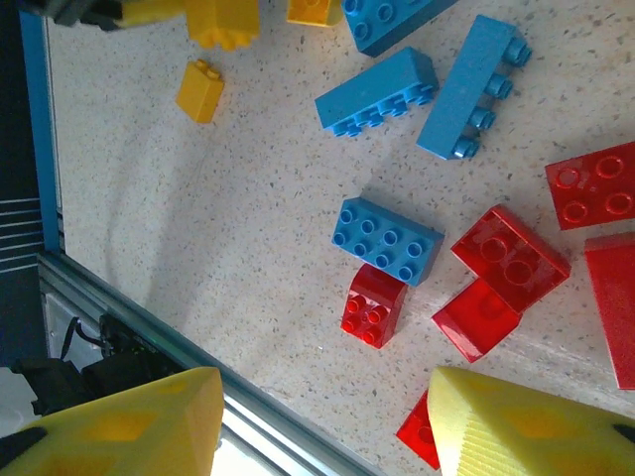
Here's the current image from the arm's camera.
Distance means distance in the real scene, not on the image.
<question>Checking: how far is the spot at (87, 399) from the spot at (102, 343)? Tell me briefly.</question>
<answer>About 14.0 cm apart.</answer>
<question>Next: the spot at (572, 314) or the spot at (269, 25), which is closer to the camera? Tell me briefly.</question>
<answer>The spot at (572, 314) is closer.</answer>
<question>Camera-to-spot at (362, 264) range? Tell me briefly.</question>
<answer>Close to 27.2 cm.</answer>
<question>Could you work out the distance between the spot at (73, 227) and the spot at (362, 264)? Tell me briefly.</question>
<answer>45.1 cm or so.</answer>
